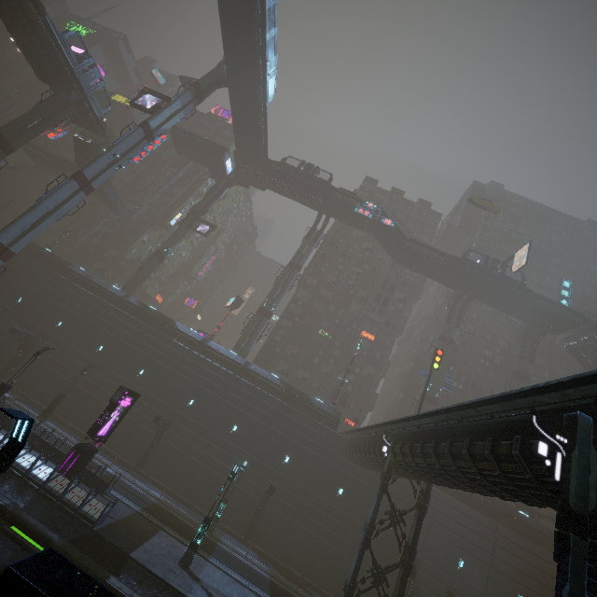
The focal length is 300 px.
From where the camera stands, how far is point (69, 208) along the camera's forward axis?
28.2 metres

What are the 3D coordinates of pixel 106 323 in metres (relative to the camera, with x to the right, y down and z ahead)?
(-22.46, 2.90, 34.97)

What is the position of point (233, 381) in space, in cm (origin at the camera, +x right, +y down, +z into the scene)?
(-719, 916, 3312)

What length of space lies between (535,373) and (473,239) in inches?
1023

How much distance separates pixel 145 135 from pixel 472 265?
140ft

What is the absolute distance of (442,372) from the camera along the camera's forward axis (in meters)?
40.0

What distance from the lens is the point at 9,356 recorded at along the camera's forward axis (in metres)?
32.7

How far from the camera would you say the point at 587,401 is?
25.4ft

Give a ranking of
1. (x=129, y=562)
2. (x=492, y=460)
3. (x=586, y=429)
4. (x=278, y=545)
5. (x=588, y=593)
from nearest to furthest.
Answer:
(x=588, y=593)
(x=586, y=429)
(x=492, y=460)
(x=129, y=562)
(x=278, y=545)

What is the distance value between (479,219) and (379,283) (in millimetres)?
26916

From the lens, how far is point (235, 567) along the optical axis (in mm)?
20234

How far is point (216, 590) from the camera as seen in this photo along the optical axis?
16.2 m

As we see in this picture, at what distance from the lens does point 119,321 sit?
3519 centimetres

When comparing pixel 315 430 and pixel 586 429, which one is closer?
pixel 586 429

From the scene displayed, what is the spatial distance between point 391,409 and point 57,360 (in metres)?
47.3

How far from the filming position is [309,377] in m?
43.8

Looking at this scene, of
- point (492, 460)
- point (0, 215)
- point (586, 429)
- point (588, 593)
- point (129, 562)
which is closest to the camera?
point (588, 593)

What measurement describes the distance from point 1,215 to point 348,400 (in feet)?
228

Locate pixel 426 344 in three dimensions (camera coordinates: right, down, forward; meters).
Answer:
(25.23, 9.08, 58.72)

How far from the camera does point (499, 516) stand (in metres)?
29.8

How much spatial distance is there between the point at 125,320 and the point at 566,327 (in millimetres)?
56618

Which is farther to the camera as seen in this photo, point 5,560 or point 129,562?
point 129,562

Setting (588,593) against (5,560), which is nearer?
(588,593)
